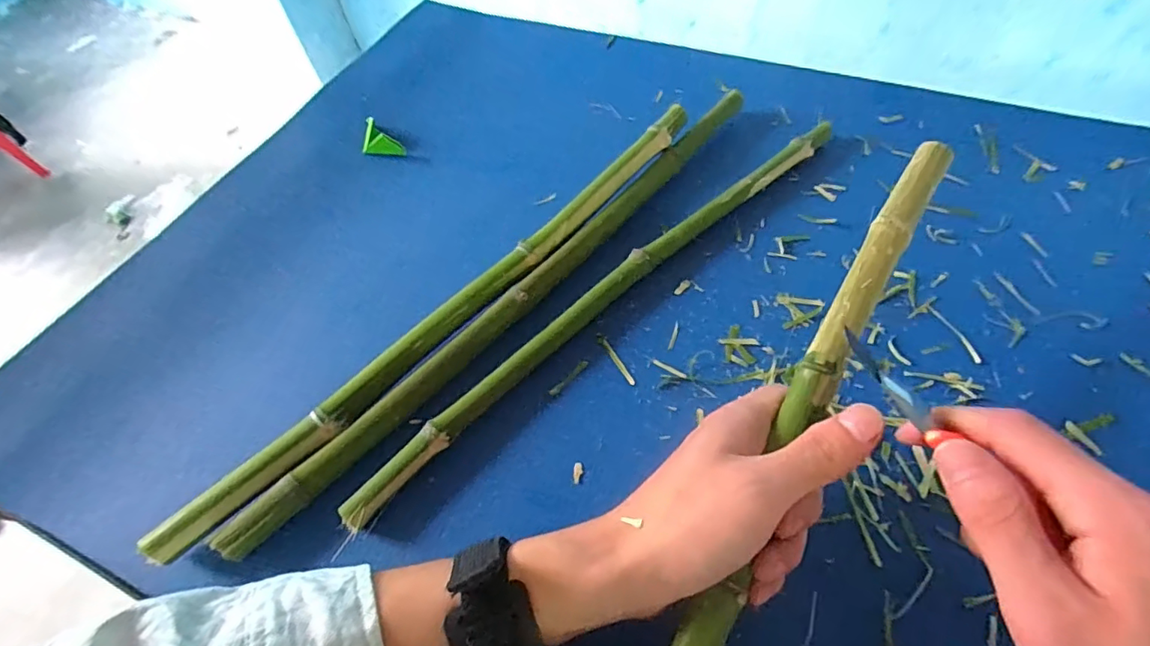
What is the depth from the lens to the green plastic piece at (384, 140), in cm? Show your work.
Opposite edges: (362, 149), (406, 149)
Actual size parallel to the image plane ~ 4.0 cm
Apparent size = 406 - 362 = 44 px
Focal length ~ 530 px
Depth = focal length * actual size / apparent size = 530 * 4.0 / 44 = 48.2 cm
